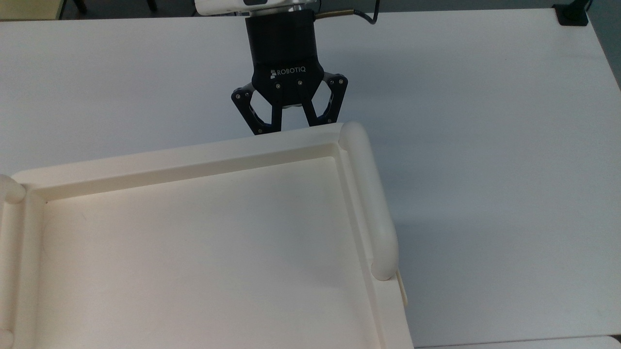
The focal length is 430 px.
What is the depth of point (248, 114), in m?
0.502
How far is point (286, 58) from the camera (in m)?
0.459
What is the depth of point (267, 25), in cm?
44.9
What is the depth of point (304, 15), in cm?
45.7
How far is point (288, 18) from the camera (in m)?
0.447
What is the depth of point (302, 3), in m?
0.462
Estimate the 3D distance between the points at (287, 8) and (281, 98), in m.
0.097
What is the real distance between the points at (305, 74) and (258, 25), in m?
0.076
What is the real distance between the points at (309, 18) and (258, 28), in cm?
5.8
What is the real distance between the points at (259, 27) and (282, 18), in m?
0.026
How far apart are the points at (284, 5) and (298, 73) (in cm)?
7.5
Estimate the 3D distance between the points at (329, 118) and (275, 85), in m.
0.075
